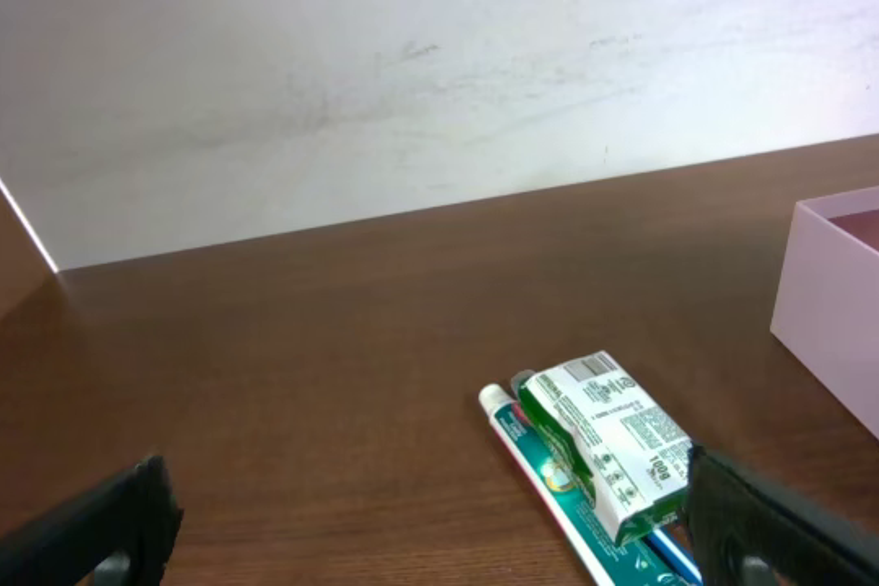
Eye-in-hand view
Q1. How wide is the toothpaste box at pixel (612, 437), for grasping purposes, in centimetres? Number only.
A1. 5.3

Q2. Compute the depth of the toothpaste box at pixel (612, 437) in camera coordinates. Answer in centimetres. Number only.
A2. 24.3

